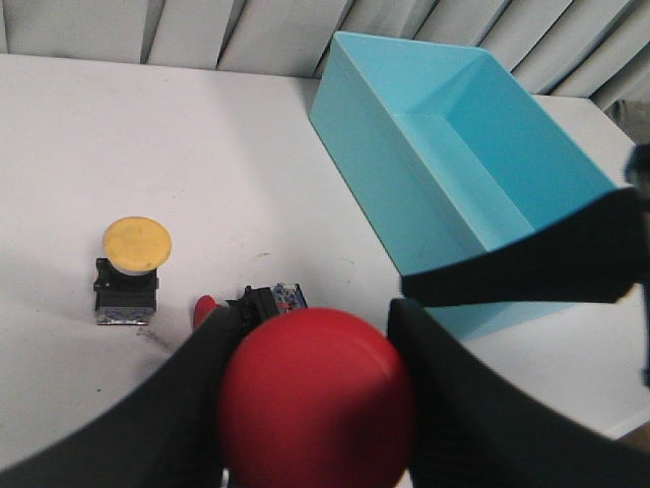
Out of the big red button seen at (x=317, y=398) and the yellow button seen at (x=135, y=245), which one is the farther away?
yellow button
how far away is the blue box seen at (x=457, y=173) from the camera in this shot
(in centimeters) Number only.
57.9
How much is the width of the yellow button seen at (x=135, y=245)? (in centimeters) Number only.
3.5
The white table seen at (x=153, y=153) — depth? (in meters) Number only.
0.426
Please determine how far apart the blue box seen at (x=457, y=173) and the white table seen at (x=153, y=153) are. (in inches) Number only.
13.2
